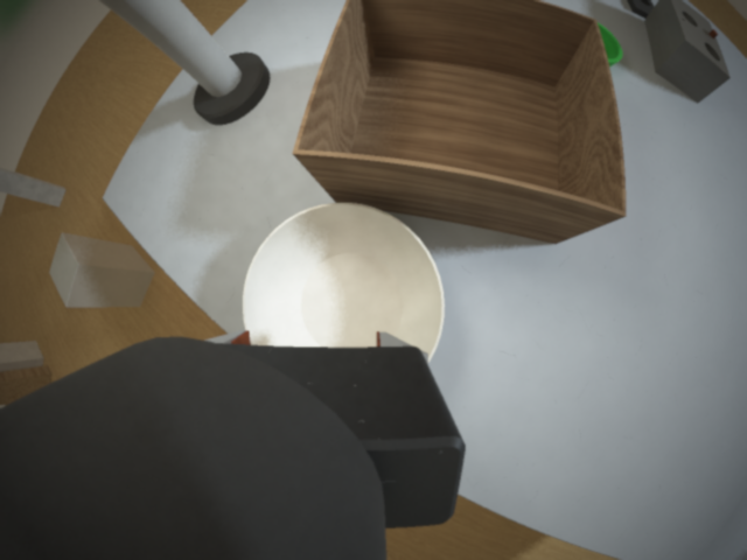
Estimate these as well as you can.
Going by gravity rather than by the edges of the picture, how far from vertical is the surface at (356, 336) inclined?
90 deg.

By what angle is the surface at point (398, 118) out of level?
0 deg.

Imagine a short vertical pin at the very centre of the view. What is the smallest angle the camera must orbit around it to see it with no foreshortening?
82 deg.

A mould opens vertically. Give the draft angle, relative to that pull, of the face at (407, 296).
48 deg.

